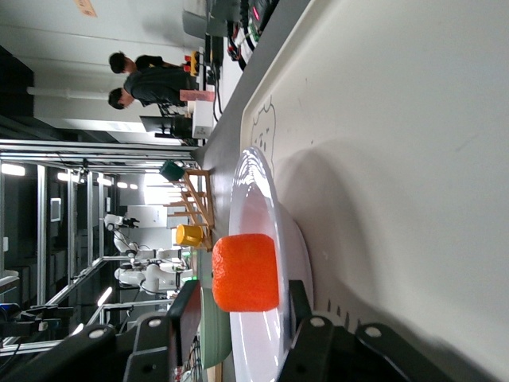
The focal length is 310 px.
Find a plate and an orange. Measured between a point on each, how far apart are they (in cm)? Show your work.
Plate: at (260, 333), depth ≈ 28.8 cm
Orange: at (244, 266), depth ≈ 22.5 cm
Gap across the image ≈ 8.0 cm
Depth gap = 28.8 - 22.5 = 6.3 cm
Distance = √(gap across the image² + depth gap²) = √(8.0² + 6.3²) = 10.2 cm
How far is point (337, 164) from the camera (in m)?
0.176
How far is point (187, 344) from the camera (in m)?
0.136
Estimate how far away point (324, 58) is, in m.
0.195
